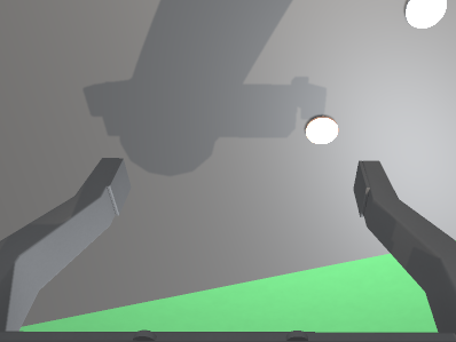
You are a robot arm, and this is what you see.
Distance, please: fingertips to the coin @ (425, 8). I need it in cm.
15.1 cm

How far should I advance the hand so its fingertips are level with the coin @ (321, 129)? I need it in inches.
4.2 in

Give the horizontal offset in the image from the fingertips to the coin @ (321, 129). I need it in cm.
4.6 cm right

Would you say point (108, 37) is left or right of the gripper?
Left

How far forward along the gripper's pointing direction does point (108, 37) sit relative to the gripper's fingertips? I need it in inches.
4.3 in

